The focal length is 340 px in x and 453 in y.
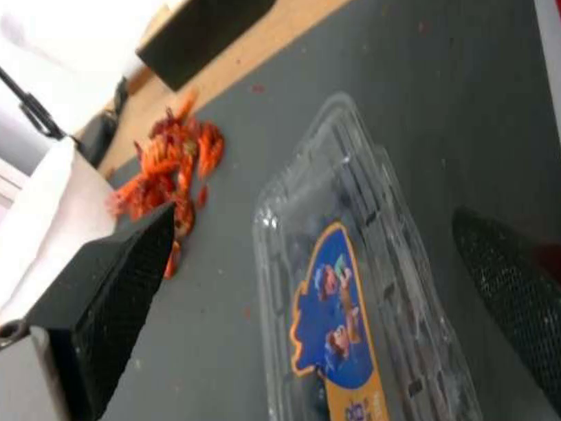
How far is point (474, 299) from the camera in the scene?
18.7cm

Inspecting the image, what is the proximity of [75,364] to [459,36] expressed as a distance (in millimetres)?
297

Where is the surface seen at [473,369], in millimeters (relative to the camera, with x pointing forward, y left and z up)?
(175, -101, -62)

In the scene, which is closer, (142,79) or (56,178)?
(56,178)

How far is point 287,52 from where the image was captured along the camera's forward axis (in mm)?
413

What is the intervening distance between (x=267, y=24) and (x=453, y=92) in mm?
310

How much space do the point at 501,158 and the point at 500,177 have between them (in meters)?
0.010

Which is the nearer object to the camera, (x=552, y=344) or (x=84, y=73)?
(x=552, y=344)

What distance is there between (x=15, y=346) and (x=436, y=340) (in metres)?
0.191

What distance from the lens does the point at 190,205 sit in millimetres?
400

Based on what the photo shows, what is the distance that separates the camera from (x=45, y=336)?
0.221 feet

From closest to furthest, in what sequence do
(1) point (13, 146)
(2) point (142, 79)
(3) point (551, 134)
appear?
1. (3) point (551, 134)
2. (2) point (142, 79)
3. (1) point (13, 146)

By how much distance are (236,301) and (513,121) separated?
0.757 feet

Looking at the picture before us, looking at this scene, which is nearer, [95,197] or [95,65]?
[95,197]

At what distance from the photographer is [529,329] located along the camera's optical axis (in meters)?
0.085

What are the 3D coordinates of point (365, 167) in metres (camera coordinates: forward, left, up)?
(0.268, -0.068, 0.025)

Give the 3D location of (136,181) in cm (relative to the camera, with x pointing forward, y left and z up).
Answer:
(48.2, 20.7, 3.0)

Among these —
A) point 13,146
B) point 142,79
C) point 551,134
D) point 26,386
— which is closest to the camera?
point 26,386

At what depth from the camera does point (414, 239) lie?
221 millimetres

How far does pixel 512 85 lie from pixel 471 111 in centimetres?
2.7

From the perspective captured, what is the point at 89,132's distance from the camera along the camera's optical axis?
0.742m

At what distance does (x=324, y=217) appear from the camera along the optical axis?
10.66 inches

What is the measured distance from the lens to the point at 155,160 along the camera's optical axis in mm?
467
